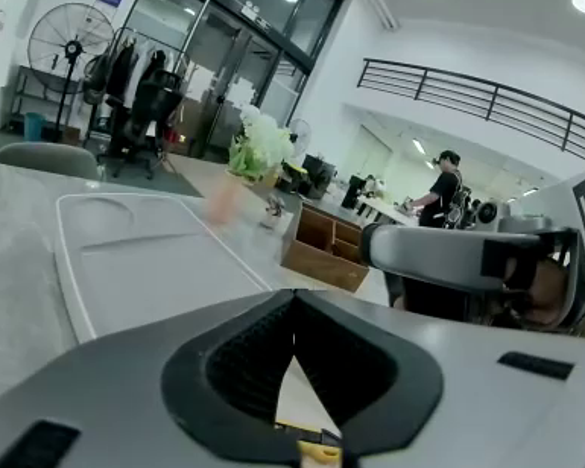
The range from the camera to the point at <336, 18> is 348.1cm.
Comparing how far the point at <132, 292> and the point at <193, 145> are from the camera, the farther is the point at <193, 145>.
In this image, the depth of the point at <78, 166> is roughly 43.9cm.
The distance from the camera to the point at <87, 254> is 19.9cm.
